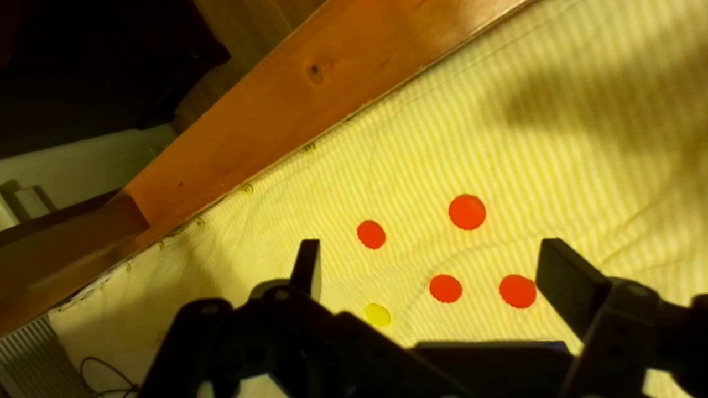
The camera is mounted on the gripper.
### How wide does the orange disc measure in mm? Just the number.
32

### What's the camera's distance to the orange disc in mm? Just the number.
357

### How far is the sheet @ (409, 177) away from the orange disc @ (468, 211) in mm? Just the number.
60

